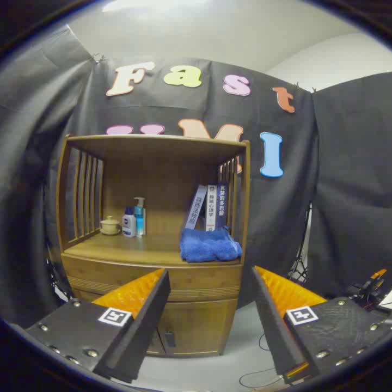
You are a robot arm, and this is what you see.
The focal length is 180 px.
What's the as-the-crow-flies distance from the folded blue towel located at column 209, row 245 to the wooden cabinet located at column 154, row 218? 40.6 cm.
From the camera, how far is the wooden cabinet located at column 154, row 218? 80.1 cm.
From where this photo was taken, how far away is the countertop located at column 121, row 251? 50.9 cm.
